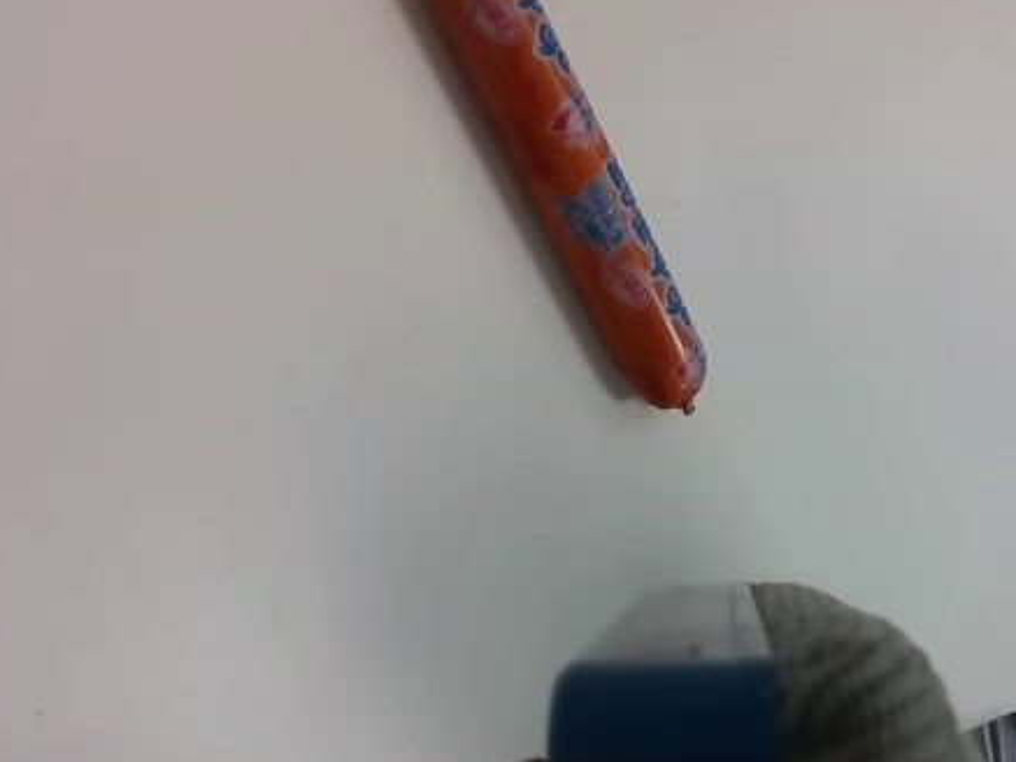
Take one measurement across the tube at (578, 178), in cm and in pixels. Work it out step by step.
Actual size ≈ 3.1 cm
Edges: (530, 203), (615, 161)
Size in pixels = √((615 - 530)² + (203 - 161)²) = 95 px
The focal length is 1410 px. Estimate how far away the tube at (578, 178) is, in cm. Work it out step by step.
Distance from the camera = focal length × actual size / size in pixels = 1410 × 3.1 / 95 = 46.0 cm
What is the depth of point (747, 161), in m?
0.545
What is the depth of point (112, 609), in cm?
36.7
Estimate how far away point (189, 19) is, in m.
0.379
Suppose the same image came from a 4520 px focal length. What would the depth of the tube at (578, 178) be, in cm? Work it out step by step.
Distance from the camera = focal length × actual size / size in pixels = 4520 × 3.1 / 95 = 147.5 cm
